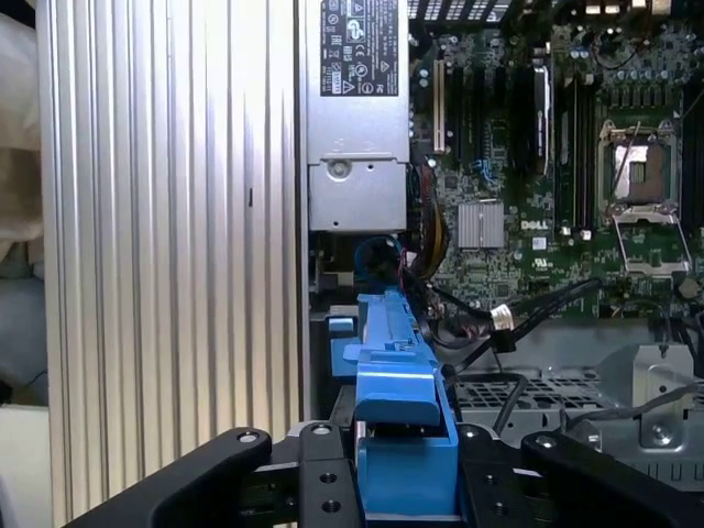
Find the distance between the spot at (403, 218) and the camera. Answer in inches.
11.0
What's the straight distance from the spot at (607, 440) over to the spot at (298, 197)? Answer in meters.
0.313
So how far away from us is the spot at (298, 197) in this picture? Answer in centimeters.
27.6
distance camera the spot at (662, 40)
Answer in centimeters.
40.8
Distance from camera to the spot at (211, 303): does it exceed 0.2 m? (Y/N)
Y
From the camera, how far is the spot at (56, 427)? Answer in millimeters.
457
